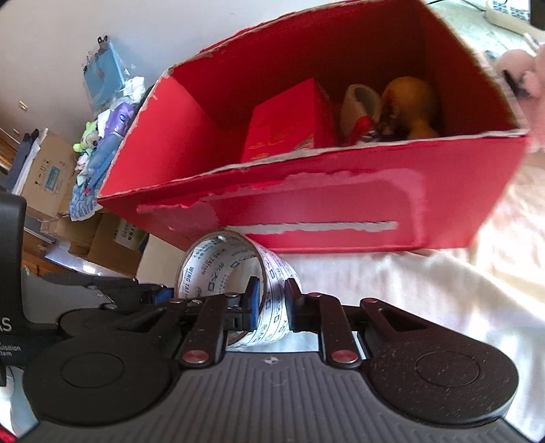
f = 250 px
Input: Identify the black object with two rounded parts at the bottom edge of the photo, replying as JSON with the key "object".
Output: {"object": "robot gripper"}
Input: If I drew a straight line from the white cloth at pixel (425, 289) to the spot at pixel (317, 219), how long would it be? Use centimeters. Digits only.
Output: 11
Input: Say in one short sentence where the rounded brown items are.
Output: The rounded brown items are inside the large red box, next to a smaller red item.
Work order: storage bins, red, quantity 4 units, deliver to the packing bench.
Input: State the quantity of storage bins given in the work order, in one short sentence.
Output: The work order asks for 4 units.
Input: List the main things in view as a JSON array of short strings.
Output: ["large open box", "smaller red item inside the box", "rounded brown items", "white ridged round object", "black gripper", "pale cloth", "cardboard"]
